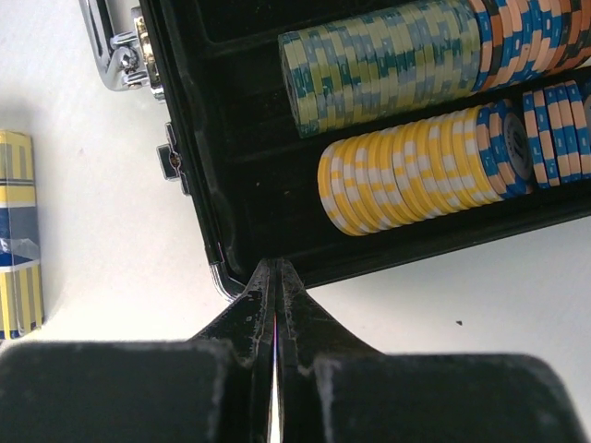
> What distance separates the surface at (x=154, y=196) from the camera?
7.3 inches
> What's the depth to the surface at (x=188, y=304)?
7.5 inches
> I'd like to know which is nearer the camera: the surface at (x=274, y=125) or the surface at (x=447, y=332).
the surface at (x=274, y=125)
